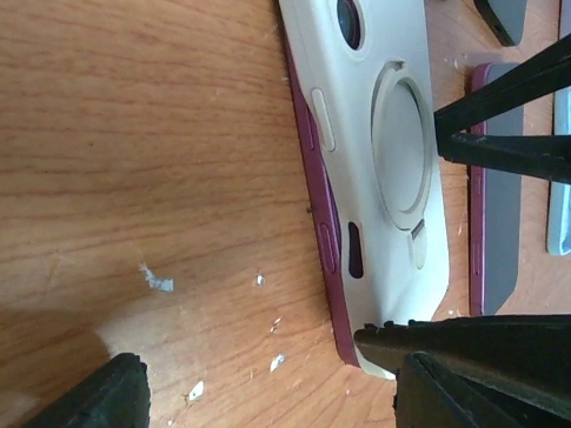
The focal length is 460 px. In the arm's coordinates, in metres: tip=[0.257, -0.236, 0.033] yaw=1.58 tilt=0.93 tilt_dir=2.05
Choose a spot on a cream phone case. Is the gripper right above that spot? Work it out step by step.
Cream phone case: at (367, 94)
Spot straight below the gripper: (191, 352)
Error right in the picture ≈ 0.052 m
Error up in the picture ≈ 0.068 m
Picture right, in the arm's axes = (cos(yaw), sin(yaw)) = (cos(1.58), sin(1.58)) = (-0.009, 1.000)
Picture up, in the arm's axes = (-sin(yaw), cos(yaw)) = (-1.000, -0.009)
Move = error right × picture right + error up × picture up = 0.052 × (-0.009, 1.000) + 0.068 × (-1.000, -0.009) = (-0.068, 0.051) m
Goal = tip + move = (0.257, -0.236) + (-0.068, 0.051) = (0.189, -0.185) m
Distance to move = √((-0.068)² + 0.051²) = 0.085 m
Lined up (within 0.02 m)? 0.085 ≥ 0.02, so no
